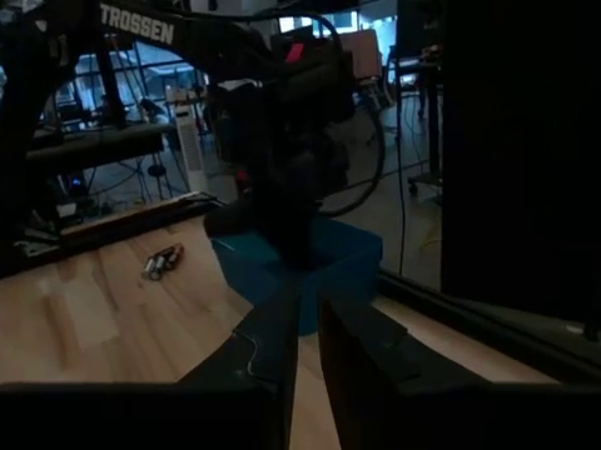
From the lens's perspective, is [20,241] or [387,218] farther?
[387,218]

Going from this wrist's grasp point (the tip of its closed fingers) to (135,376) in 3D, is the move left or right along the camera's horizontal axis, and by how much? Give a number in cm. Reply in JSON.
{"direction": "left", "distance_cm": 15.1}

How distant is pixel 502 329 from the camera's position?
0.347m

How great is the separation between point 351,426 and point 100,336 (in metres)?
0.414

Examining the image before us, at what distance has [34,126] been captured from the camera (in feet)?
1.715

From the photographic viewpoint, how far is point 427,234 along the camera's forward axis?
2609 mm

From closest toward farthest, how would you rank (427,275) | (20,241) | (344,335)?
(344,335), (20,241), (427,275)

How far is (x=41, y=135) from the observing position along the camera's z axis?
0.982 metres

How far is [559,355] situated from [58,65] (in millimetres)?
589

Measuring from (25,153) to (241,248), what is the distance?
343mm

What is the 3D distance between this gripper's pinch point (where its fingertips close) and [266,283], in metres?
0.294

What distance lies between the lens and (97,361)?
0.380 m

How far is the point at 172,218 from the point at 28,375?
0.417m

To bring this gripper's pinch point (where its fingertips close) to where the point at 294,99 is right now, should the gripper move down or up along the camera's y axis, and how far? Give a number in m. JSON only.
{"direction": "up", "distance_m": 0.141}

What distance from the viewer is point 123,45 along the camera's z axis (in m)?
0.425

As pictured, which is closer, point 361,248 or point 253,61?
point 253,61

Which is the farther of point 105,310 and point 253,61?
point 105,310

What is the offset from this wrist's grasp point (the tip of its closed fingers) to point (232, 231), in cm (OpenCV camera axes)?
(-6.9, -1.3, 28.9)

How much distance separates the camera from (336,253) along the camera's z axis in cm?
47.5

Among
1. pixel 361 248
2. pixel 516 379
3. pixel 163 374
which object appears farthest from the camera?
pixel 361 248

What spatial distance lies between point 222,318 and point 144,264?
22.2 centimetres

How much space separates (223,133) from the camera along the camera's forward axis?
422mm

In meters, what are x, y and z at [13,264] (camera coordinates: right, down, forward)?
(-0.463, 0.064, 0.610)

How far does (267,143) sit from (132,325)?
250 mm

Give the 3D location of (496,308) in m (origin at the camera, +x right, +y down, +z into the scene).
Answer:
(0.788, 0.338, 1.699)

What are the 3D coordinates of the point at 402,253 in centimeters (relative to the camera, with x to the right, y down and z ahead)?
(57.1, 16.0, 234.4)

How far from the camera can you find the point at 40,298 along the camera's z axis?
52.5 centimetres
